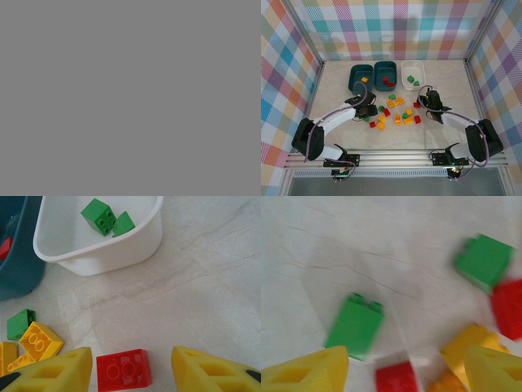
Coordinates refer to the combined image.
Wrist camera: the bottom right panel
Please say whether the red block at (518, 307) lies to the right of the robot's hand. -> Yes.
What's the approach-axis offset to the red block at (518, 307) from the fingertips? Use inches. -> That'd be 2.2 inches.
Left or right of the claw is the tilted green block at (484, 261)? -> Right, no doubt.
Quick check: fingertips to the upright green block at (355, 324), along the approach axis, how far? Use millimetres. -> 40 millimetres.
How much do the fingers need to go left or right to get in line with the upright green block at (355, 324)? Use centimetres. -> 3.6 centimetres left, more or less.
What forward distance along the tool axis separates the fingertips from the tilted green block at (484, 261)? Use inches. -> It's 2.4 inches.
